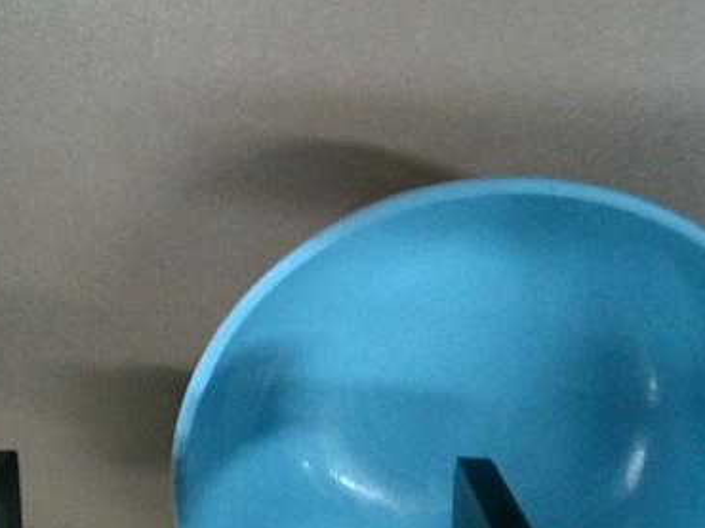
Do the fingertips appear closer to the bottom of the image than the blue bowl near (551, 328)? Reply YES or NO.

YES.

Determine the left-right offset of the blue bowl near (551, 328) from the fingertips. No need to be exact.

Roughly 0.08 m right for the blue bowl near (551, 328).

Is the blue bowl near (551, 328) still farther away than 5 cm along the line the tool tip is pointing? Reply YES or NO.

NO

